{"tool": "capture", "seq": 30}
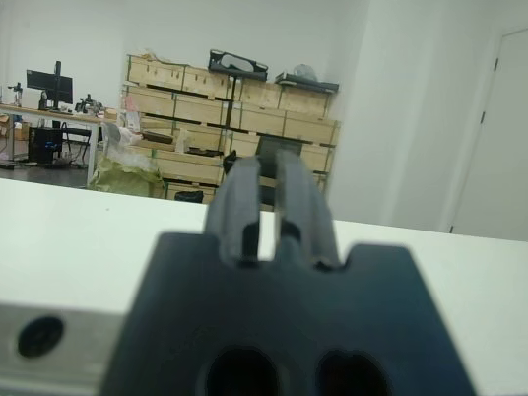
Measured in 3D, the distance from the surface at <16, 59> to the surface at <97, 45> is 103 centimetres.
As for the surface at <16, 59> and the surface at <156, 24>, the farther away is the surface at <16, 59>.
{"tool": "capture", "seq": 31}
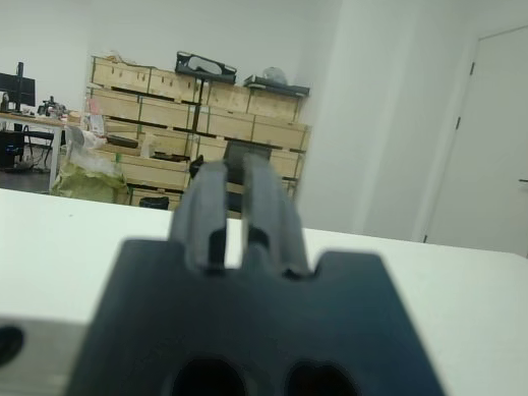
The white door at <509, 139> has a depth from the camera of 207 centimetres.
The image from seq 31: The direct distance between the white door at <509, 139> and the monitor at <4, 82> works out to 436 centimetres.
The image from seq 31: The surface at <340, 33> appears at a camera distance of 246 centimetres.
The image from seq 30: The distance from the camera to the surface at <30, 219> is 44 centimetres.
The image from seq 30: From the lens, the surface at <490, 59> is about 227 centimetres away.
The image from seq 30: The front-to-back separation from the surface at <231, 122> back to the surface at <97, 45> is 75 centimetres.
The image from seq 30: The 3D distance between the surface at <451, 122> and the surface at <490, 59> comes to 55 centimetres.
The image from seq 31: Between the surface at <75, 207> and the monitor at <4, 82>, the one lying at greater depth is the monitor at <4, 82>.
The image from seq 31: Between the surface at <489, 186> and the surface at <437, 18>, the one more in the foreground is the surface at <489, 186>.
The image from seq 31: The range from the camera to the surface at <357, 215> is 277 centimetres.
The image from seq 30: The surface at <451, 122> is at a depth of 249 centimetres.
